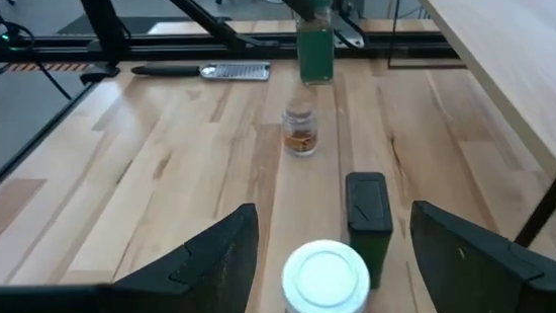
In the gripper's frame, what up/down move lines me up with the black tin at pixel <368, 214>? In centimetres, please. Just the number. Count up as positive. -5.9
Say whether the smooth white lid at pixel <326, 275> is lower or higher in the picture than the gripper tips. lower
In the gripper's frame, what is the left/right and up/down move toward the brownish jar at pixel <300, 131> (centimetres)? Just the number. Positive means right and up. [-1.9, -4.4]
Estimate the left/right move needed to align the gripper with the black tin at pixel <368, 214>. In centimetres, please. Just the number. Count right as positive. +3.2
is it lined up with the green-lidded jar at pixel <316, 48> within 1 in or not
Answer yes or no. no
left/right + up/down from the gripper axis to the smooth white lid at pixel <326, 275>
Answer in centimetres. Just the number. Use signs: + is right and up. [-0.1, -5.7]
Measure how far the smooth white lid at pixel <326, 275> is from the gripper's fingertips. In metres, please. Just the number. 0.069
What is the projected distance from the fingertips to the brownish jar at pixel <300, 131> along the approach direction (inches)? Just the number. 10.4
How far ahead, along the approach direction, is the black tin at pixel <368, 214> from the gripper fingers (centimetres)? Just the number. 10.5
